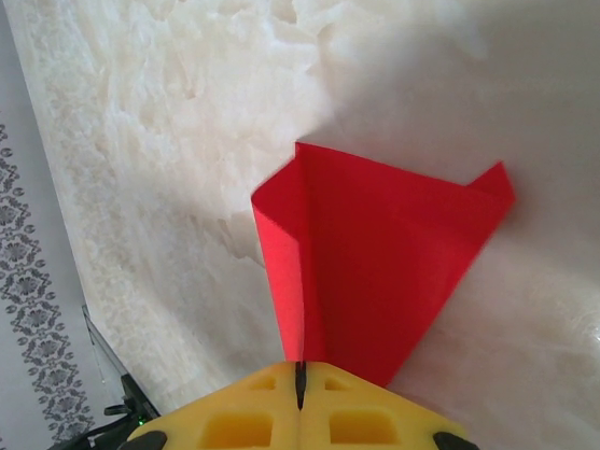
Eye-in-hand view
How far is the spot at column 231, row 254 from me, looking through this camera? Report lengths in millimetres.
It's roughly 232 millimetres from the lens.
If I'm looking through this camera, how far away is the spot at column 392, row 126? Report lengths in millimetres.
I'd say 126 millimetres.
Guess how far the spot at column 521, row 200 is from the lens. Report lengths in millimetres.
103 millimetres.
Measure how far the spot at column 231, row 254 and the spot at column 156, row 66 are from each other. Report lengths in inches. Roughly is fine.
Just about 5 inches.
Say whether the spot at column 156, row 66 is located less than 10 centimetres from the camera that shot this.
no
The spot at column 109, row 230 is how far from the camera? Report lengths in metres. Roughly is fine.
It's roughly 0.43 metres from the lens.
